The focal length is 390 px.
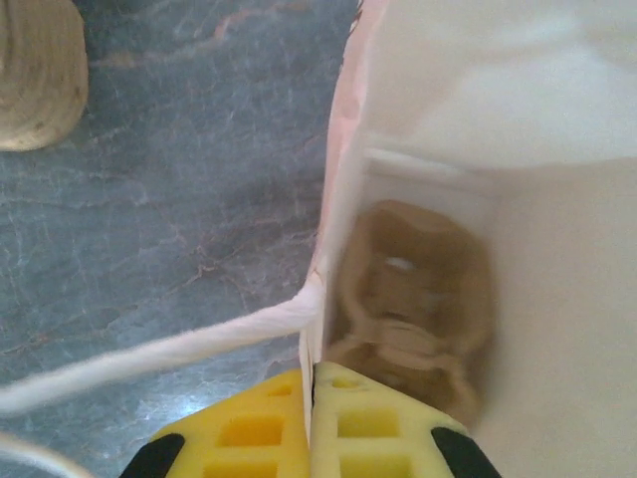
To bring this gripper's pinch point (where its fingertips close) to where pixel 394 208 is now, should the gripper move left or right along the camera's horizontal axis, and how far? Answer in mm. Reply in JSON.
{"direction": "right", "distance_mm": 49}

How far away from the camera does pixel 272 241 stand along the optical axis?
31.2 centimetres

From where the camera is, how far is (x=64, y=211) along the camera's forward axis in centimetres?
28.0

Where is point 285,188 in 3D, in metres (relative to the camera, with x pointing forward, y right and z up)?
(0.311, -0.023, 0.041)

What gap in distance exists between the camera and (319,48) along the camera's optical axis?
0.31 meters

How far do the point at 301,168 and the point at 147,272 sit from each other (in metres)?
0.14

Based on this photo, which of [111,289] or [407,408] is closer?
[407,408]

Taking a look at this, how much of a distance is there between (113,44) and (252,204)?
0.496 ft

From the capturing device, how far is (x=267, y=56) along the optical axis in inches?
11.89

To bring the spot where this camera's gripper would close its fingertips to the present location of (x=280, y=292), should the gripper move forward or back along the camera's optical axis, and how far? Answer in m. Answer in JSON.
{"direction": "forward", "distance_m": 0.222}

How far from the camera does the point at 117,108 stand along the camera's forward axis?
0.28 m

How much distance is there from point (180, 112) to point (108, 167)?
66mm

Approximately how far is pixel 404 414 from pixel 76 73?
25.5cm

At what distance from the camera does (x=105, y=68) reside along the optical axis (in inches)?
11.00

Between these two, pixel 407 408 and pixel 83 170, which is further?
pixel 83 170

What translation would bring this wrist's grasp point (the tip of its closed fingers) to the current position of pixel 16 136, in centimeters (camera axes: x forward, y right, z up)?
(11.1, -15.8, 8.9)

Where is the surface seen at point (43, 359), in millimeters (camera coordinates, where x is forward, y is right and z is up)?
(283, -197, -88)

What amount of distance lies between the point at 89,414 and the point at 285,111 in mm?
276

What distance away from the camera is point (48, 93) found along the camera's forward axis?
0.20m

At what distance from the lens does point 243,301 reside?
0.31m

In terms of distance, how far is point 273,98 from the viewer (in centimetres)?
30.5

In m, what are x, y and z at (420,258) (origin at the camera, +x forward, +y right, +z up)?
(0.257, 0.070, -0.012)

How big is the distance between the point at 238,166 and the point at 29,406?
9.19 inches

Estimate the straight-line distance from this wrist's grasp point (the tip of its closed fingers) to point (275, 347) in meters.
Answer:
0.23
